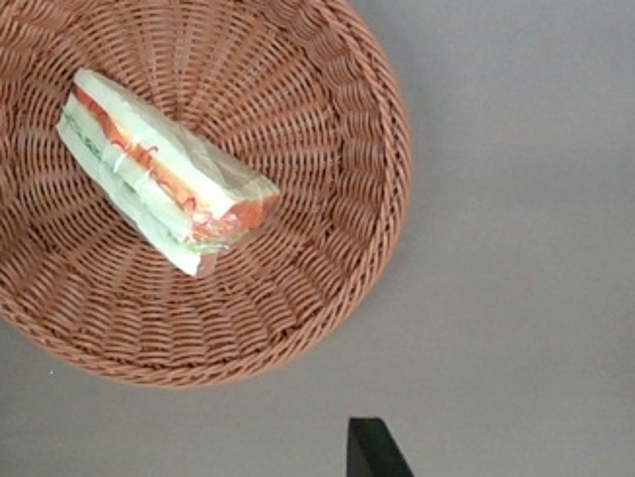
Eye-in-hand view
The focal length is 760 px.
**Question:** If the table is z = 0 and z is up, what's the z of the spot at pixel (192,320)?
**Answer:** Its height is 22 mm.

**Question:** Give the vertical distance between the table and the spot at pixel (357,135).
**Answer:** It's 30 mm up.

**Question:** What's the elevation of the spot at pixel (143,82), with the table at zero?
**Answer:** It's 18 mm up.

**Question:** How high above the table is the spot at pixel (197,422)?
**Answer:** Its height is 0 mm.

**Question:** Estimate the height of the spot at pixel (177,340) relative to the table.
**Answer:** It's 33 mm up.

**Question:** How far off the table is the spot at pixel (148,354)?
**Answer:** It's 41 mm up.

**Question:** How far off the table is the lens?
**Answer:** The camera is at 504 mm.

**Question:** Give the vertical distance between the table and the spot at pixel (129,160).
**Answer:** Its height is 91 mm.

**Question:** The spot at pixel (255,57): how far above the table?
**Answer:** Its height is 17 mm.

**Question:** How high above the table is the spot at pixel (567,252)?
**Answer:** It's 0 mm up.

